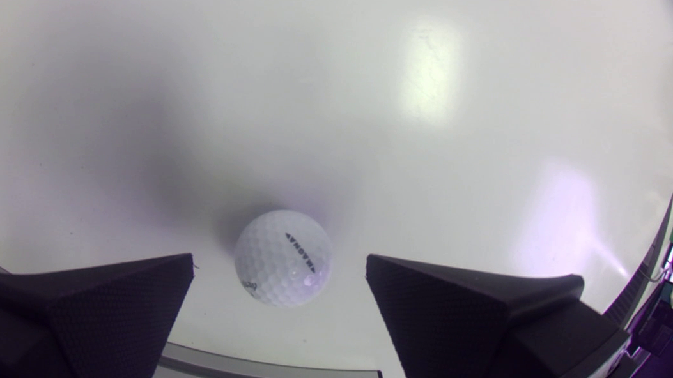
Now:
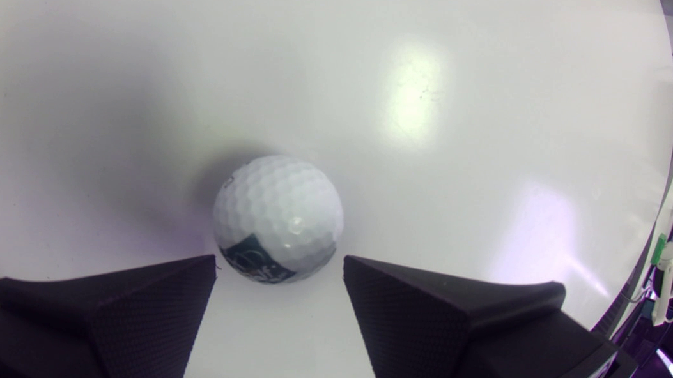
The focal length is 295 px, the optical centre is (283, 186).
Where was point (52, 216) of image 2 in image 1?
[76, 169]
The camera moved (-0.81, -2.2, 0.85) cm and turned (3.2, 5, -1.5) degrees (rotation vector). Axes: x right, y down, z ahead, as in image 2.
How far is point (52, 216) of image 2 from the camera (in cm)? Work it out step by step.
In image 1: (76, 169)
Lens distortion: too large to triangulate
Estimated depth ~ 12.1 cm
